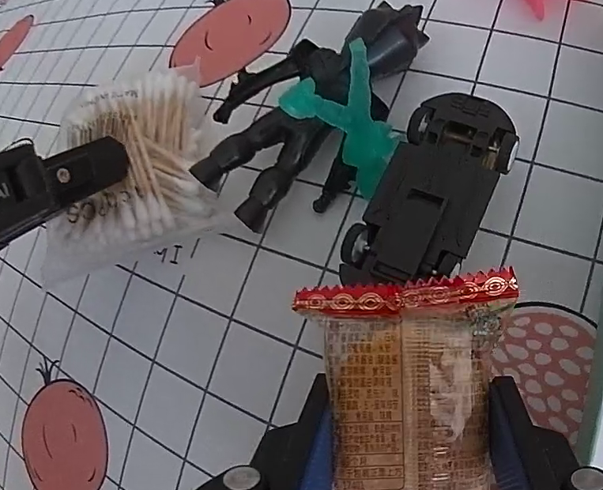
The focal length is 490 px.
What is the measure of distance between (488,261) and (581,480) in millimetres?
91

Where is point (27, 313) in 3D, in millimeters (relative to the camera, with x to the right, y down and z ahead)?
(-153, 35, 236)

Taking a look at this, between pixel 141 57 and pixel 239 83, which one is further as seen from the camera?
pixel 141 57

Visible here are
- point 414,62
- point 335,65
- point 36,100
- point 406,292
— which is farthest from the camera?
point 36,100

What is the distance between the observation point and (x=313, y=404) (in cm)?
10.5

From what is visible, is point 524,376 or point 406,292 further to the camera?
point 524,376

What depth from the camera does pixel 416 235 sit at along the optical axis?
0.136m

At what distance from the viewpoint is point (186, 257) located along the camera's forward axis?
199 millimetres

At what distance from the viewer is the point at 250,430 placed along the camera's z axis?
0.543 ft

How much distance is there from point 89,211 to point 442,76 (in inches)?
5.56

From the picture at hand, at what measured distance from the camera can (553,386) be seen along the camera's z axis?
0.130 m

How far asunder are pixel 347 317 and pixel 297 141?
7.8 centimetres

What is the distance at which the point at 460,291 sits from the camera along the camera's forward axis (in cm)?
10.9

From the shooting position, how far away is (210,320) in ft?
0.609

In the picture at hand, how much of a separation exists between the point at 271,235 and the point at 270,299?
0.024 meters

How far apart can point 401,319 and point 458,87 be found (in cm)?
10.9

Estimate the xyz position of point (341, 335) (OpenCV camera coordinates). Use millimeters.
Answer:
(9, 22, 116)

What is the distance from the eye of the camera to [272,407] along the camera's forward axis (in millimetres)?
165

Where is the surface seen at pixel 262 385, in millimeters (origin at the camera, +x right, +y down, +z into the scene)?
(-15, 49, 169)

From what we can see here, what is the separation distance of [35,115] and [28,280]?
12.4 cm

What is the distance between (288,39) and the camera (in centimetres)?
21.8

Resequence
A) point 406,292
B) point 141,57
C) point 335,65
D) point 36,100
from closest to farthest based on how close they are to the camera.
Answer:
point 406,292, point 335,65, point 141,57, point 36,100
